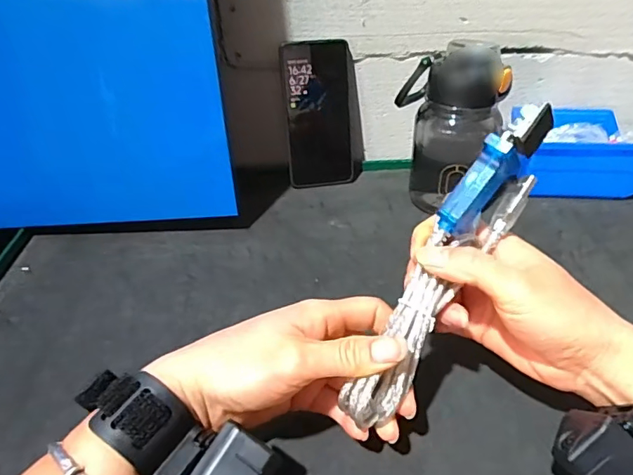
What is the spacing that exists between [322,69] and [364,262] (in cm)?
43.5

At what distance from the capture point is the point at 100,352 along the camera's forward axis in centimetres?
38.8

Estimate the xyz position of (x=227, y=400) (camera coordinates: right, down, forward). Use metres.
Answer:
(-0.045, 0.084, 0.256)

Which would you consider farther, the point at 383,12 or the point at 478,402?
the point at 383,12

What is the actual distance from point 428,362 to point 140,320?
0.775ft

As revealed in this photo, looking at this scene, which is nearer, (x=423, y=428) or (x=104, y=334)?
(x=423, y=428)

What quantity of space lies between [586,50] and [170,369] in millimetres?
584

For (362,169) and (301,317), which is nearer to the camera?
(301,317)

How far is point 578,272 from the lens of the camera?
45.4 centimetres

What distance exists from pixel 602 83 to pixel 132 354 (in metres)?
0.603

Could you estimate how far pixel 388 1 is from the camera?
53.6cm

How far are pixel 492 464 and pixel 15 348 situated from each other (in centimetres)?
35.7

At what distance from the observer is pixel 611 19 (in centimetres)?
56.1

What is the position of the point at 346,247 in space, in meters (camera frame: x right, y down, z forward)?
(0.030, 0.010, 0.498)

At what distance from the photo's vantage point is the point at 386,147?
625mm

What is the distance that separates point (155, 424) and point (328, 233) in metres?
0.303

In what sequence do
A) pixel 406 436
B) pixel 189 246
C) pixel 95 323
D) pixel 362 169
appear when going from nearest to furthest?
pixel 406 436
pixel 95 323
pixel 189 246
pixel 362 169

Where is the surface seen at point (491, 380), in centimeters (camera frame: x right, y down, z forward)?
(12.4, 10.1, 34.9)

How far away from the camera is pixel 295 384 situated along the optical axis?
257 millimetres

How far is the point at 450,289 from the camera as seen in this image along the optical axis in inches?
11.44

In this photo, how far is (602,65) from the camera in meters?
0.587

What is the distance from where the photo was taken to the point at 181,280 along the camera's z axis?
45.8cm

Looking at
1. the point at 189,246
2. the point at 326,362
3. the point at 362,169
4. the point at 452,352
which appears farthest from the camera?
the point at 362,169
